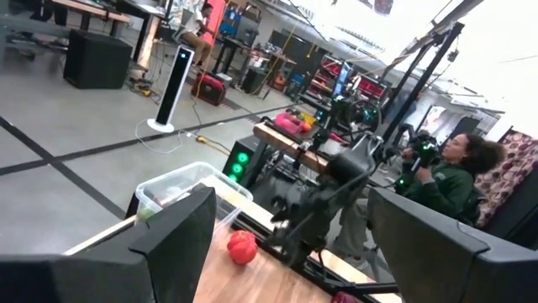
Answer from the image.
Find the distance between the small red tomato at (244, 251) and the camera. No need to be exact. 27 in.
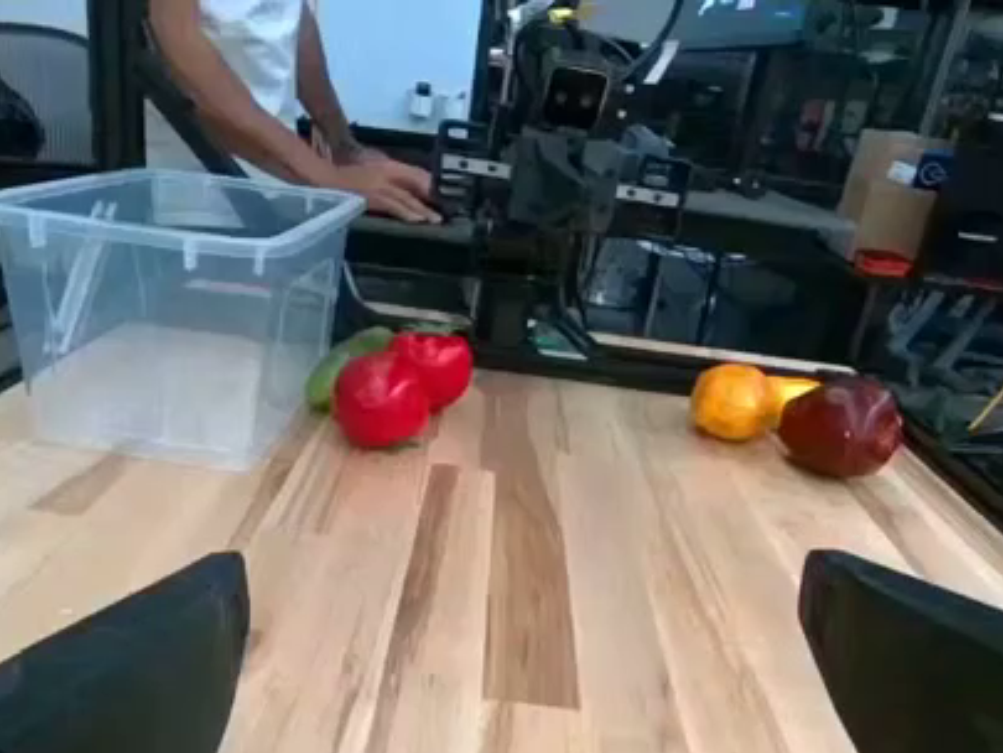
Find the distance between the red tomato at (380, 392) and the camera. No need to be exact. 21 in.
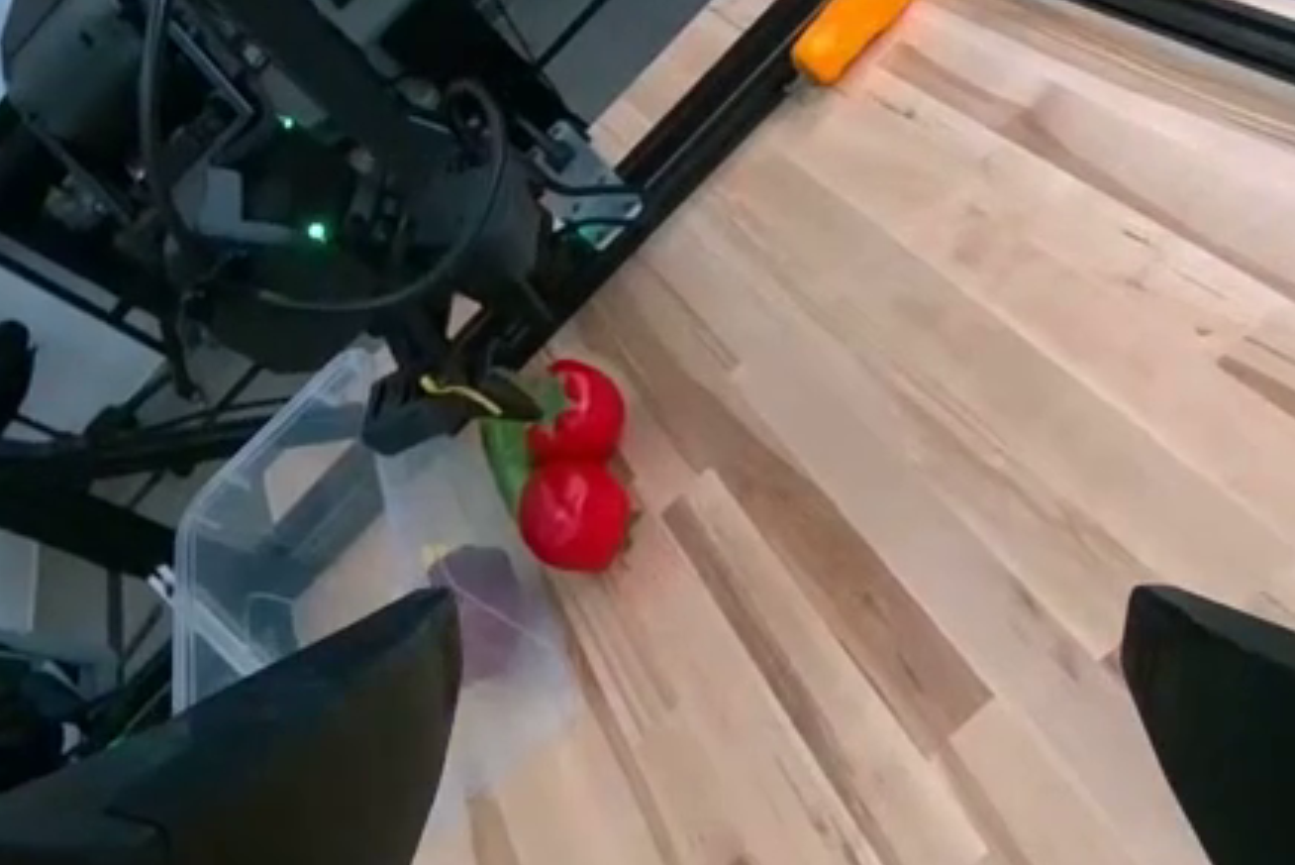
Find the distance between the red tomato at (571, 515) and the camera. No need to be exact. 23 in.
